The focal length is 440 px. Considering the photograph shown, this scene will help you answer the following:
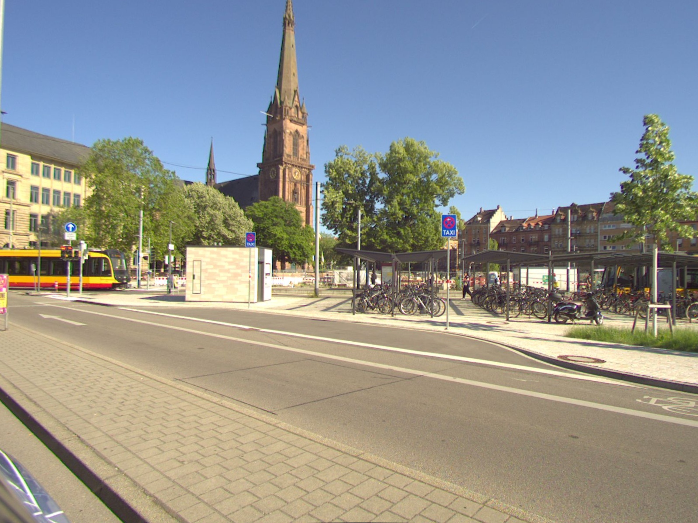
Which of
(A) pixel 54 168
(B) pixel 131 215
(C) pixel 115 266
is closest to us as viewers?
(C) pixel 115 266

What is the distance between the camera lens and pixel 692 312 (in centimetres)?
1566

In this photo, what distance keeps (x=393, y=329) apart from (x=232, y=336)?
4.41 meters

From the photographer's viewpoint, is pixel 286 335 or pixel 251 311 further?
pixel 251 311

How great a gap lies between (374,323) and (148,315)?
8.93 metres

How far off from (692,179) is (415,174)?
48.2 m

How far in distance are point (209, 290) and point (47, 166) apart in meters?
67.5

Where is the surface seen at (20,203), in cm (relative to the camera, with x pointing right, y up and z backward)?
(-4994, 856, -6796)

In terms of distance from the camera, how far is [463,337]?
10.8 meters

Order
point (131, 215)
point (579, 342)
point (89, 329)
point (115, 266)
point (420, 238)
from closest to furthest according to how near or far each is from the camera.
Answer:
point (579, 342) < point (89, 329) < point (115, 266) < point (420, 238) < point (131, 215)

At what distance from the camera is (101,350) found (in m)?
8.38

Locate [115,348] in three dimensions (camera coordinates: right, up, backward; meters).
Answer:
(-4.65, -1.69, -8.84)

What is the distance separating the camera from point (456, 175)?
5811 centimetres

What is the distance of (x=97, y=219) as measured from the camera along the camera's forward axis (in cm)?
6477

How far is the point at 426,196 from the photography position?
62.3m

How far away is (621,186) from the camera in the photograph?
1232 centimetres

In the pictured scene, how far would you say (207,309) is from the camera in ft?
62.9

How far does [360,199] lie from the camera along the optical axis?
67.6 m

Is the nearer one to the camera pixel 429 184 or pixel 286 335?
pixel 286 335

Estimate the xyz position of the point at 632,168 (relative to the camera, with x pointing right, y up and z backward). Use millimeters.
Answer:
(7517, 2393, -11257)

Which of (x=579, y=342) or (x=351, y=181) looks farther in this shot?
(x=351, y=181)

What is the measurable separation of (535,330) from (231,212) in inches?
2661

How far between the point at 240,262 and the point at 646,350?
17.8m
